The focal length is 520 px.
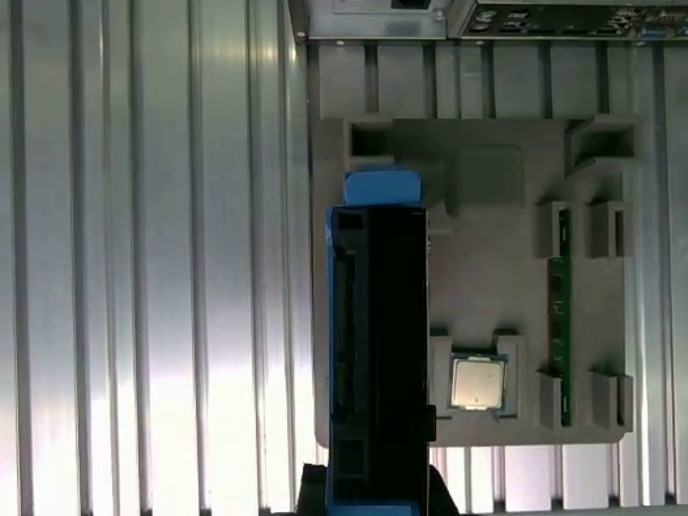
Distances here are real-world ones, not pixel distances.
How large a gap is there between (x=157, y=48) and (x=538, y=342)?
0.32 meters

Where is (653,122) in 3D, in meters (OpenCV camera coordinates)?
(0.214, -0.094, 0.357)

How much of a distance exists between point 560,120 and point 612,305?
129mm

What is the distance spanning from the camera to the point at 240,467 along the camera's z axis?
341mm

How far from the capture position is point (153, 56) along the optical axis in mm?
352

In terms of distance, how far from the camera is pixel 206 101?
1.154ft

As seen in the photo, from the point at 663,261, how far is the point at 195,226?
322mm

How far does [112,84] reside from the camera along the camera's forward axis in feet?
1.15

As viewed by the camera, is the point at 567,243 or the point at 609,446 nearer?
the point at 567,243

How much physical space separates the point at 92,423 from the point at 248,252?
156 mm

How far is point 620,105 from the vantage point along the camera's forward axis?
35.7 cm

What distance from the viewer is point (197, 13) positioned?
0.35 metres

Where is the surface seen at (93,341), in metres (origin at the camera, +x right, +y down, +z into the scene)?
(-0.168, 0.056, 0.343)

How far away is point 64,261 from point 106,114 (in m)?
0.10

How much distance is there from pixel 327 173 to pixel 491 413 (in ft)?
0.63

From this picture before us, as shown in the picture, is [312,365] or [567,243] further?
[312,365]

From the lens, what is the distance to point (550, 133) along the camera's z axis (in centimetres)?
34.9

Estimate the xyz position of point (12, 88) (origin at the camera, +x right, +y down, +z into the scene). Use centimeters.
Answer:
(-22.3, -11.4, 34.9)

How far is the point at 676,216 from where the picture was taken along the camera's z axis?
13.96 inches

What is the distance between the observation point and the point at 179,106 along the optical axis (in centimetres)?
35.1
